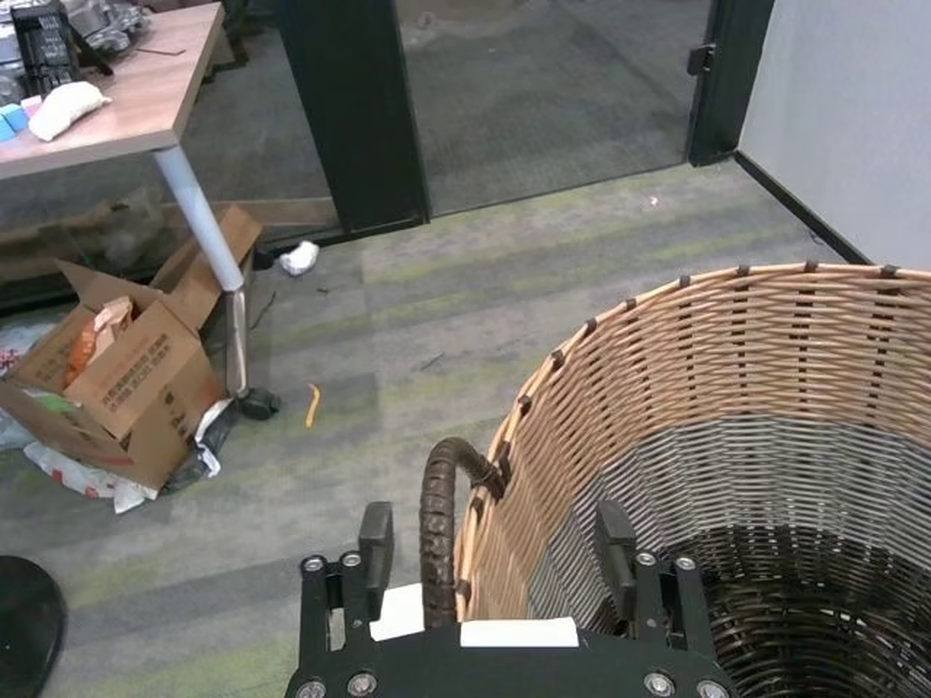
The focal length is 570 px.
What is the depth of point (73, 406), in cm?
104.1
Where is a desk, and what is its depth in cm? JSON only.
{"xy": [153, 90], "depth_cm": 94.5}
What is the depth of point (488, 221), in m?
1.82
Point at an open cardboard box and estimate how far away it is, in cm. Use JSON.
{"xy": [124, 365], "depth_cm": 112.3}
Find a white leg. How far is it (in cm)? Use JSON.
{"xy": [205, 247], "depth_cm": 136.5}
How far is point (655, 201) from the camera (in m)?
1.79
